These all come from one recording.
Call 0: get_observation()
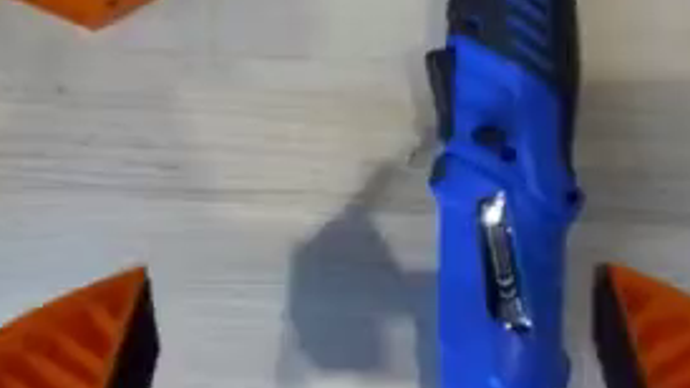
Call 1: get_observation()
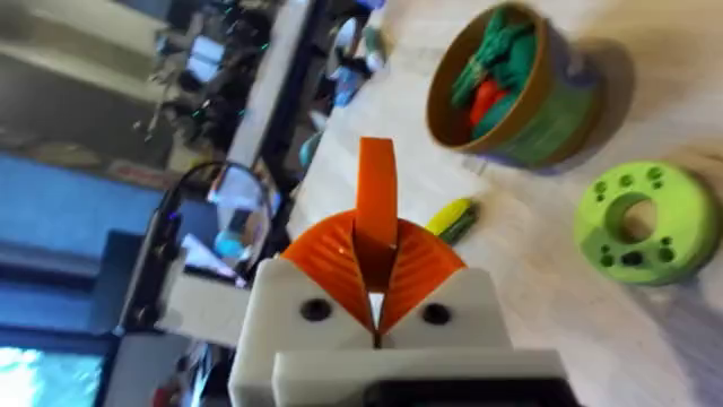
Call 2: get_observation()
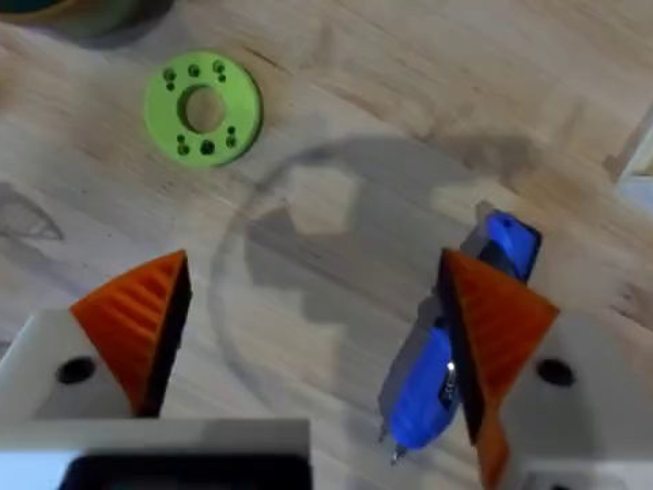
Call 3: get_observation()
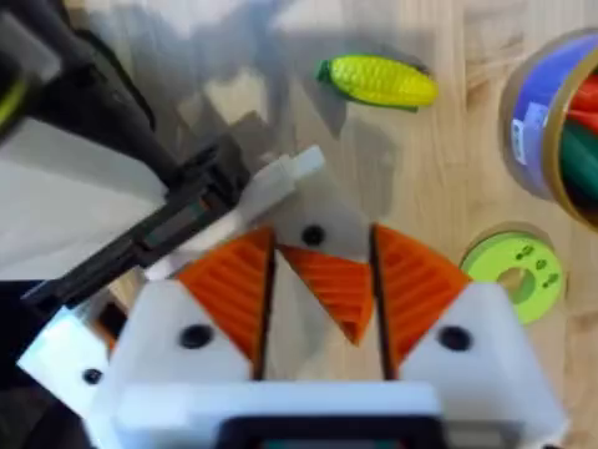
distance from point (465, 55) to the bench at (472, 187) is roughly 11 centimetres
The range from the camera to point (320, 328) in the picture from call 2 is 43 centimetres.
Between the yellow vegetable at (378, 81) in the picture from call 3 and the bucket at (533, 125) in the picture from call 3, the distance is 11 centimetres.
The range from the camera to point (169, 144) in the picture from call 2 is 38 centimetres.
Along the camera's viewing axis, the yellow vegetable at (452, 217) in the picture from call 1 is 46 centimetres out.
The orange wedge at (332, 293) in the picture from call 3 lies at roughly 22 centimetres from the camera.
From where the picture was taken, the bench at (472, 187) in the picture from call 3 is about 38 centimetres away.
